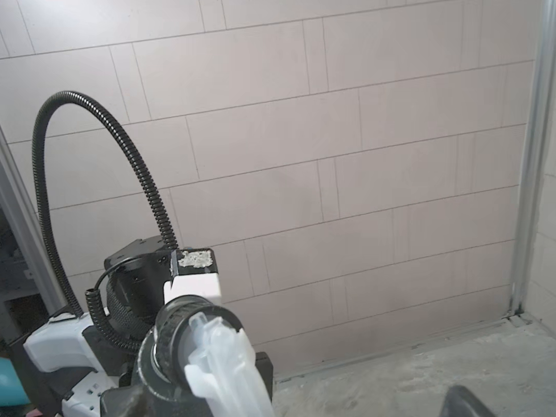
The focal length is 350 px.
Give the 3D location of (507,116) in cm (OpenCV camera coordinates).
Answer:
(48.6, -18.1, 70.4)

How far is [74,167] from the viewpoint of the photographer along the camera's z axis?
0.650 meters

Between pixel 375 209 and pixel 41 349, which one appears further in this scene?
pixel 375 209

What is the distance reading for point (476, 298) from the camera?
0.853 meters

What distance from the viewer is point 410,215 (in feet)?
2.487

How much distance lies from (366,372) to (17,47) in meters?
0.859

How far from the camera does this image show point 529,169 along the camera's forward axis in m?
0.727

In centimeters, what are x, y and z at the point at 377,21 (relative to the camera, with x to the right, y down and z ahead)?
(18.4, -31.8, 62.0)

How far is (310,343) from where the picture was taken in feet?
2.755

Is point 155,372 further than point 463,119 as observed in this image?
No

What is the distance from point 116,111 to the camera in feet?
2.054

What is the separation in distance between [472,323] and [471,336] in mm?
98

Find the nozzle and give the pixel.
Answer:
[229, 373]

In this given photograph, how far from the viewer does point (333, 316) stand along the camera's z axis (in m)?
0.821

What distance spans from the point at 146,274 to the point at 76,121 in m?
0.426

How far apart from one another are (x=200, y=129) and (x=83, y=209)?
26.2cm

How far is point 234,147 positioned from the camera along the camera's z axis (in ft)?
2.194

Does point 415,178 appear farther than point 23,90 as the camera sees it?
Yes
